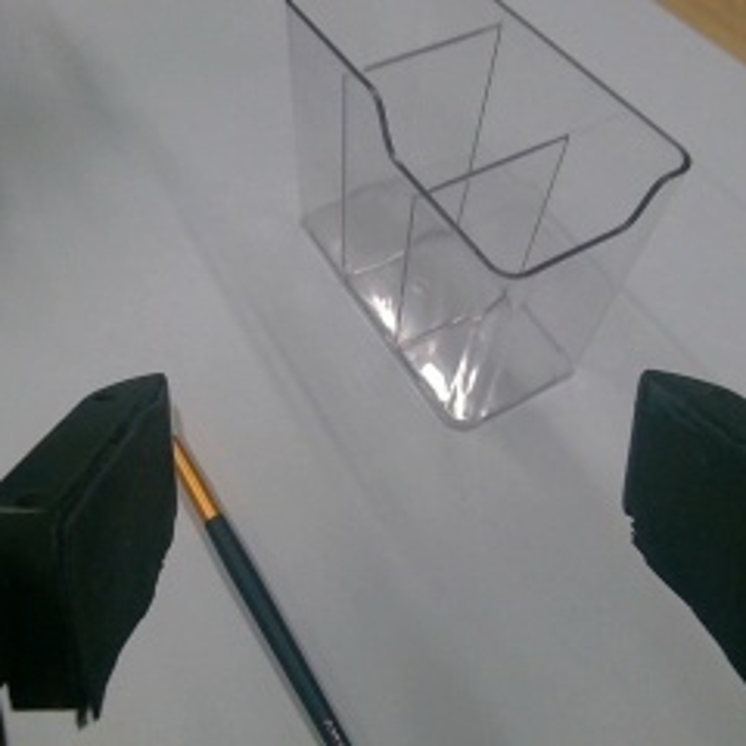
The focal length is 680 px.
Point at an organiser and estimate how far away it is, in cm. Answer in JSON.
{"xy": [489, 175], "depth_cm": 20.7}
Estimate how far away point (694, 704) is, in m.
0.201
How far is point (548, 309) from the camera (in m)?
0.201
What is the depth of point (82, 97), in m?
0.351
